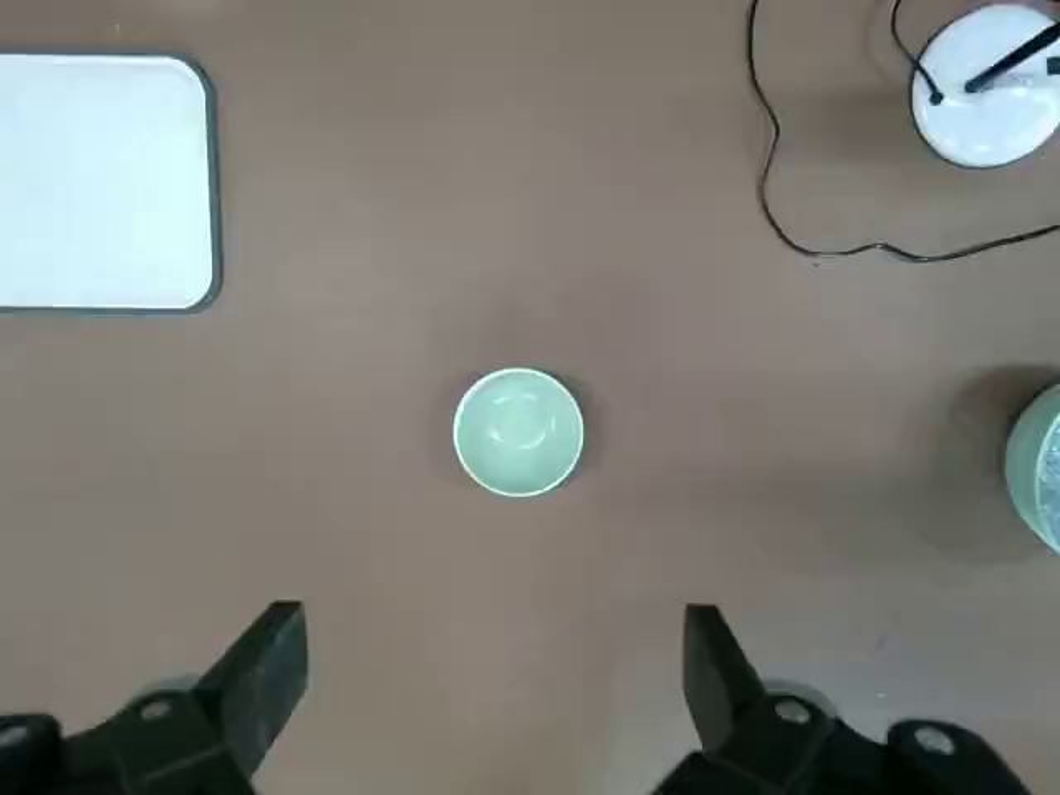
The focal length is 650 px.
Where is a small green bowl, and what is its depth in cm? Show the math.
Position in the image: (517, 423)
Opposite edges: (454, 432), (583, 432)
Size in pixels = 583 - 454 = 129 px
Real size ≈ 12.3 cm
Depth = focal length × real size / size in pixels = 650 × 12.3 / 129 = 62.0 cm
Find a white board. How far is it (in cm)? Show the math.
Position in the image: (108, 181)
Opposite edges: (110, 55), (110, 308)
Size in pixels = 308 - 55 = 253 px
Real size ≈ 24.1 cm
Depth = focal length × real size / size in pixels = 650 × 24.1 / 253 = 61.9 cm
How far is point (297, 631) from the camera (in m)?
0.137
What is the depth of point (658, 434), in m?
0.643
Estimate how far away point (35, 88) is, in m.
0.615
